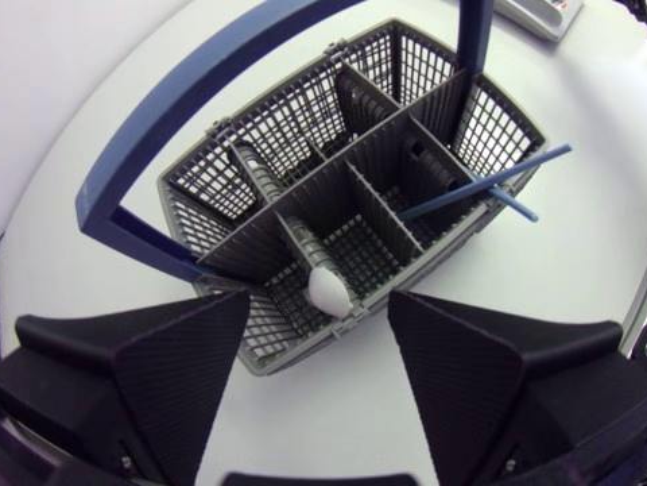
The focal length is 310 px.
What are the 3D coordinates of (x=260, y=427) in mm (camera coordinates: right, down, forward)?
(-59, 177, 251)

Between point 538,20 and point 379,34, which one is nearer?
point 379,34

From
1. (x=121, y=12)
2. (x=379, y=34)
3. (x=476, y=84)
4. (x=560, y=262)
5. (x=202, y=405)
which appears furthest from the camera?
(x=121, y=12)

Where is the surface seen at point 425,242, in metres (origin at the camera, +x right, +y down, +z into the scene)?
(0.087, 0.000, 0.252)

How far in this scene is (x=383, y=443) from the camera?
0.228 metres

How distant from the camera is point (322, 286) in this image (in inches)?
5.53

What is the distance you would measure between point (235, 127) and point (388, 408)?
0.840 feet

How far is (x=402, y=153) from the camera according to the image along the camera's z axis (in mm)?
203

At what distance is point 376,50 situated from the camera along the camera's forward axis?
0.202 m

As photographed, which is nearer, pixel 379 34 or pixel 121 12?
pixel 379 34

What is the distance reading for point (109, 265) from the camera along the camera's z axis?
328 millimetres

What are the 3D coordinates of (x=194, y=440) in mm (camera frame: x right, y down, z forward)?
(-34, 55, 65)

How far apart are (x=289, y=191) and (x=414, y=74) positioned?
0.163m

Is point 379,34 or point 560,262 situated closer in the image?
point 379,34

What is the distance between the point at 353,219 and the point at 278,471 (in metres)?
0.258

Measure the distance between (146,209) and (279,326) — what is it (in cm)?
23.4

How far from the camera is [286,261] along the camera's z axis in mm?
254

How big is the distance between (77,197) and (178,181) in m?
0.133

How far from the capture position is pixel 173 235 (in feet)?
0.577

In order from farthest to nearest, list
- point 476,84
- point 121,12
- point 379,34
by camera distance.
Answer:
point 121,12, point 379,34, point 476,84

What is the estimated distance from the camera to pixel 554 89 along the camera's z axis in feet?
0.859

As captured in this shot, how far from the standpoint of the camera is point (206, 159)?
205mm

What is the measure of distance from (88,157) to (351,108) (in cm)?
45.7
